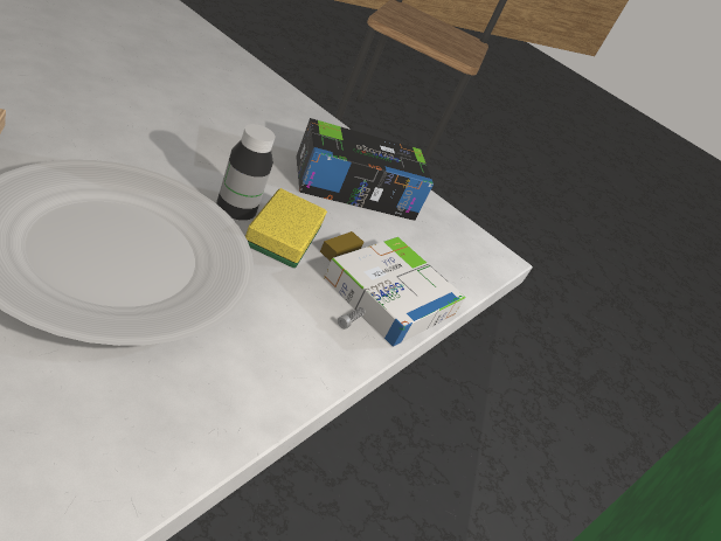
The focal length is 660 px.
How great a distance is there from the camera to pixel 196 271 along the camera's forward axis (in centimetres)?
57.9

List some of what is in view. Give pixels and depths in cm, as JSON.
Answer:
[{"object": "box", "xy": [362, 170], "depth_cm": 73.9}, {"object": "plate", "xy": [111, 252], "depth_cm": 56.0}, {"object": "block", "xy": [341, 245], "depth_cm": 67.3}]

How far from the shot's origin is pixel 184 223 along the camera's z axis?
620 millimetres

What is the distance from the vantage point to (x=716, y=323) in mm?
2569

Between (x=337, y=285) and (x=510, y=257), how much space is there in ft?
0.90

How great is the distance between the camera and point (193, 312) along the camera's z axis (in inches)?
20.90

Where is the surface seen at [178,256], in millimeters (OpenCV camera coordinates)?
(-162, -12, 587)

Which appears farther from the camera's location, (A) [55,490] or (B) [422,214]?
(B) [422,214]

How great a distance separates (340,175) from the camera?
740mm

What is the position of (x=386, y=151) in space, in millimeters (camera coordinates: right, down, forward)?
(30, -141, 782)

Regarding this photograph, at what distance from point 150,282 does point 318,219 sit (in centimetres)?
19.3

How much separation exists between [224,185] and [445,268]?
25.9 centimetres

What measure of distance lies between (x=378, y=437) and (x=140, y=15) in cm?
100.1

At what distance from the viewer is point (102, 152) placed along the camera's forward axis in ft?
2.20

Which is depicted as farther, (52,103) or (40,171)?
(52,103)

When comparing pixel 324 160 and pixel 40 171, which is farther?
pixel 324 160

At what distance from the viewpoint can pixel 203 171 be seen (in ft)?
2.33

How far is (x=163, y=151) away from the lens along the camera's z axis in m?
0.71
